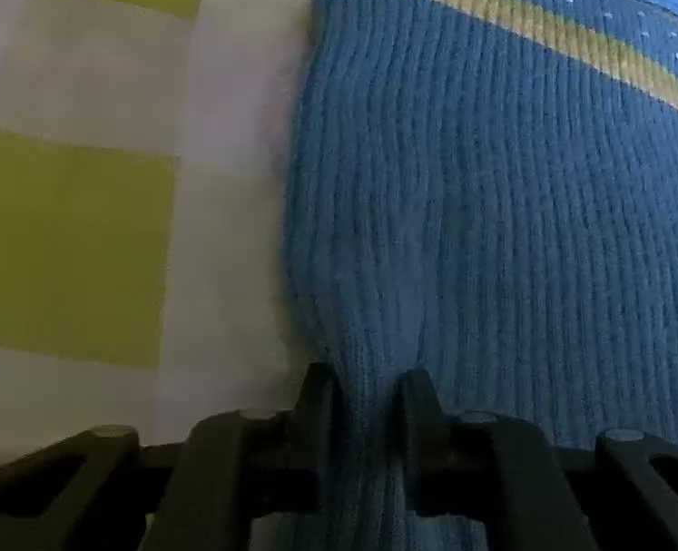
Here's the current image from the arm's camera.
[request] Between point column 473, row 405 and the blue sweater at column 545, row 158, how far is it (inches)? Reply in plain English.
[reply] In the real scene, the blue sweater at column 545, row 158 and point column 473, row 405 are separated by 3.9 inches, point to point.
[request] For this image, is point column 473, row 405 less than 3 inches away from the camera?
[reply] No
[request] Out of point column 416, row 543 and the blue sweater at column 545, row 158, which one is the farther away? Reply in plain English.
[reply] As for point column 416, row 543 and the blue sweater at column 545, row 158, the farther away is the blue sweater at column 545, row 158.
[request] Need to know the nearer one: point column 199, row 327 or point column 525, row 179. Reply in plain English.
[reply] Between point column 199, row 327 and point column 525, row 179, the lens is nearest to point column 199, row 327.
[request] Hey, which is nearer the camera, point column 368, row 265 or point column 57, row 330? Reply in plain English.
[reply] In this photo, of point column 368, row 265 and point column 57, row 330, the one closer to the camera is point column 57, row 330.
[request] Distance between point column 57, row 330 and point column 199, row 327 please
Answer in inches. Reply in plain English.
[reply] Measured in 3D, the distance from point column 57, row 330 to point column 199, row 327 is 1.4 inches.
